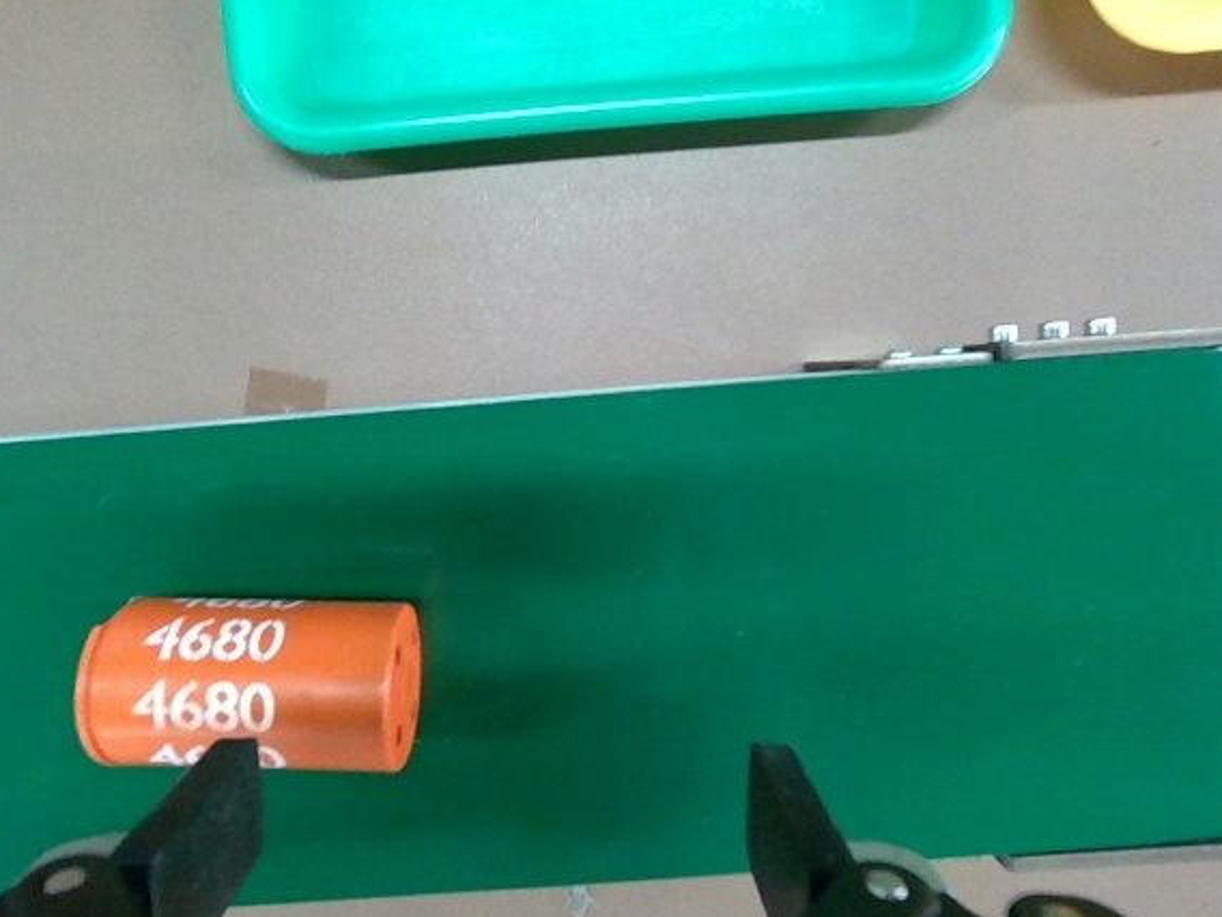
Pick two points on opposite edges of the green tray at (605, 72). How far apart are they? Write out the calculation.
Physical size ≈ 24.9 cm
Edges: (226, 48), (1001, 48)
Apparent size = 1001 - 226 = 775 px
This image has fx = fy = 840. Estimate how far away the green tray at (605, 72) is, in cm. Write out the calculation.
Distance = focal length · physical size / apparent size = 840 · 24.9 / 775 = 27.0 cm
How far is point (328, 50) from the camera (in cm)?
28.8
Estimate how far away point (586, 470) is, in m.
0.235
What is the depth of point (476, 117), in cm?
26.9
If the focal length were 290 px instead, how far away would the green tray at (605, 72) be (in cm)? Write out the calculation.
Distance = focal length · physical size / apparent size = 290 · 24.9 / 775 = 9.3 cm
